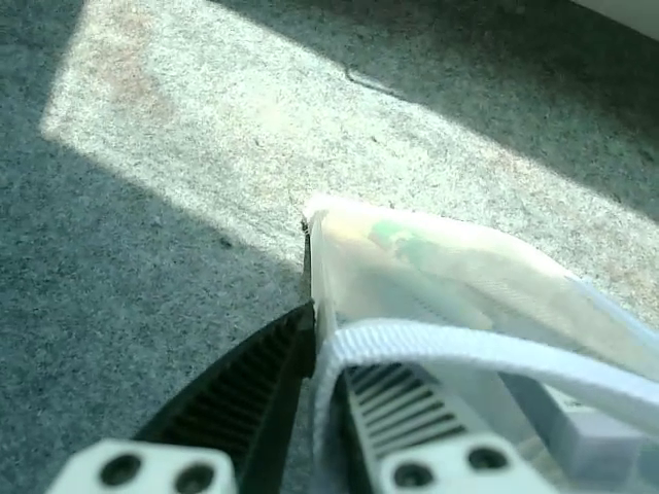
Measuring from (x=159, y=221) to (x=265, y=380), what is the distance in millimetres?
205

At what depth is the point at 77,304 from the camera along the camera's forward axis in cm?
26.3

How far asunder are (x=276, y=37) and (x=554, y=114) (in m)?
0.209

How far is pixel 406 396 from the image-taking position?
0.098m

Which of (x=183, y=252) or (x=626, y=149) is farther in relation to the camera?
(x=626, y=149)

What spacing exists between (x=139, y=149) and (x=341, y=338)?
241 mm

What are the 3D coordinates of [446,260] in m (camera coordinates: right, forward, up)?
(0.067, 0.266, -0.008)

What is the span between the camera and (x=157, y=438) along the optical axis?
82mm

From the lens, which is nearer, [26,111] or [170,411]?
[170,411]

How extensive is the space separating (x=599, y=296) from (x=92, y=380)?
0.292 meters

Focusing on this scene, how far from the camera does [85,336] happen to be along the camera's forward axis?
25.7cm

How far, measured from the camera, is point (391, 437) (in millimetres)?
86

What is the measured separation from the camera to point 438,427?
8.7cm

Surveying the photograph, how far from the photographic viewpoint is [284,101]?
1.057 ft

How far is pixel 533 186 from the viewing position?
0.317m

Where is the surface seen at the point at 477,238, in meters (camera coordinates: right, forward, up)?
(0.091, 0.287, 0.005)

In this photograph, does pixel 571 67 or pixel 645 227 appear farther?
pixel 571 67
